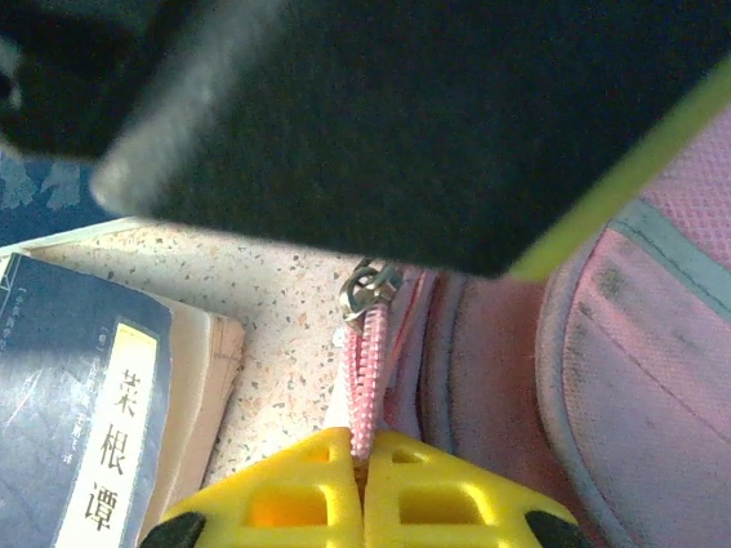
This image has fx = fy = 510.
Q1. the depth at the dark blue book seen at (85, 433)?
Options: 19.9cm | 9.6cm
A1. 19.9cm

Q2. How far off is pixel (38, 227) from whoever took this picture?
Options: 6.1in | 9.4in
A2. 9.4in

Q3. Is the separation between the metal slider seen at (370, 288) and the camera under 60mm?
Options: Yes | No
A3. No

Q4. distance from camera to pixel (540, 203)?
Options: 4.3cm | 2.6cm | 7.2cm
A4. 4.3cm

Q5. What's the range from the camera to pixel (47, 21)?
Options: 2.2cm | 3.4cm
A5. 3.4cm

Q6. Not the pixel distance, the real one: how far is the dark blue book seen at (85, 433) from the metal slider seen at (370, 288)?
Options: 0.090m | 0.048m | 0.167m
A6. 0.167m

